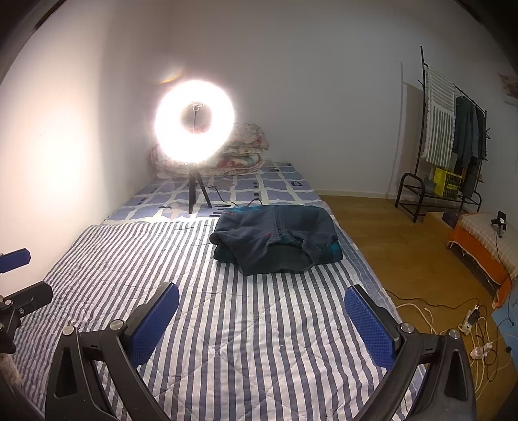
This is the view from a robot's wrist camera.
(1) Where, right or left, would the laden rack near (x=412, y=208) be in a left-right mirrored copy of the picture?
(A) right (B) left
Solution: (B)
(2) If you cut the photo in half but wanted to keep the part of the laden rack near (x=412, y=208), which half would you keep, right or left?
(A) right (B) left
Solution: (A)
